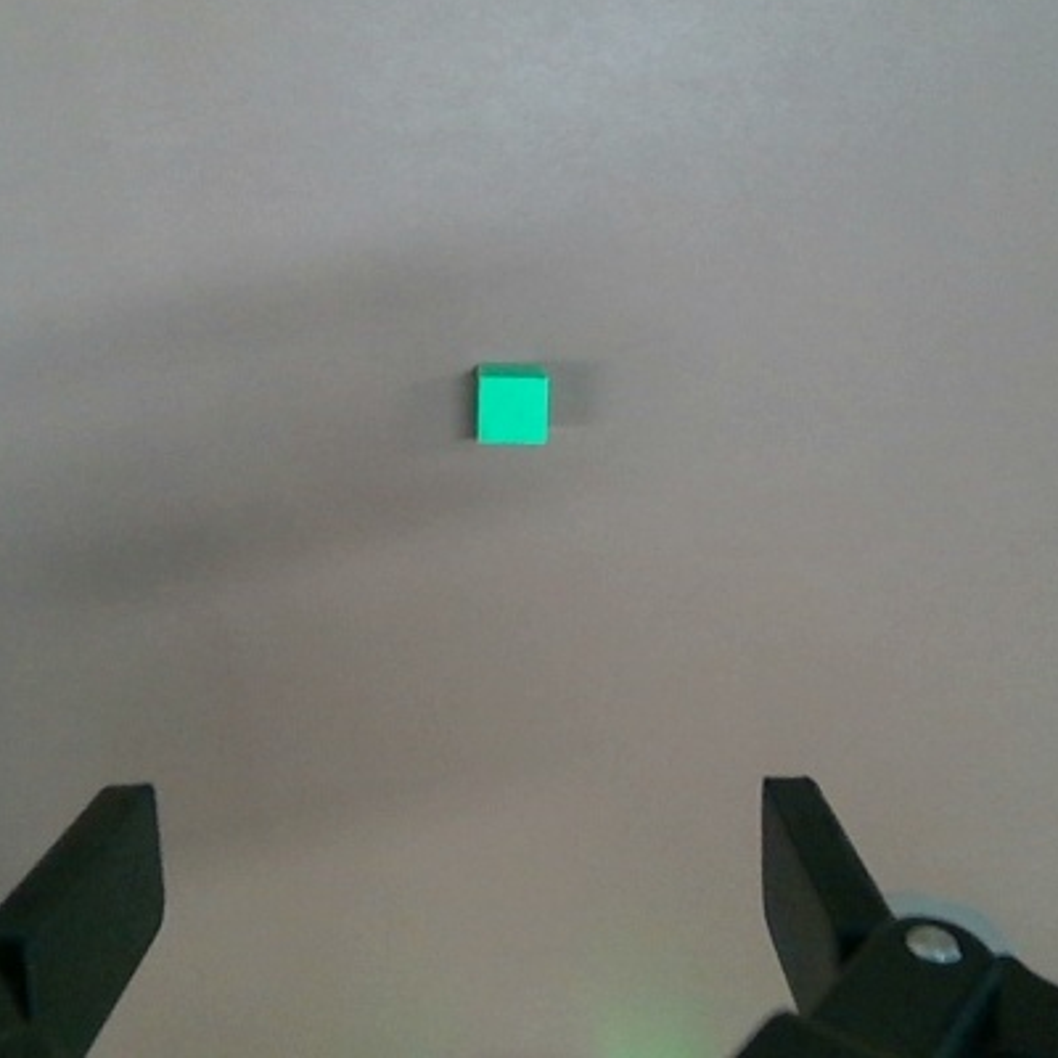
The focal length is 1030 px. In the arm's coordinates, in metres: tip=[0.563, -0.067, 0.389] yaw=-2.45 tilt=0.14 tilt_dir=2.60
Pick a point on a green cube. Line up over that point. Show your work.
Green cube: pixel (509, 403)
Where the gripper would land: (466, 357)
Offset right in the picture ≈ 0.021 m
Offset up in the picture ≈ -0.019 m
Picture right, in the arm's axes = (cos(yaw), sin(yaw)) = (cos(-2.45), sin(-2.45)) = (-0.770, -0.638)
Picture up, in the arm's axes = (-sin(yaw), cos(yaw)) = (0.638, -0.770)
Move = offset right · picture right + offset up · picture up = 0.021 · (-0.770, -0.638) + (-0.019) · (0.638, -0.770) = (-0.028, 0.001) m
New position = tip + move = (0.563, -0.067) + (-0.028, 0.001) = (0.535, -0.066) m
Distance to move = √((-0.028)² + 0.001²) = 0.028 m
Lined up before the move (within 0.02 m)? 0.028 ≥ 0.02, so no
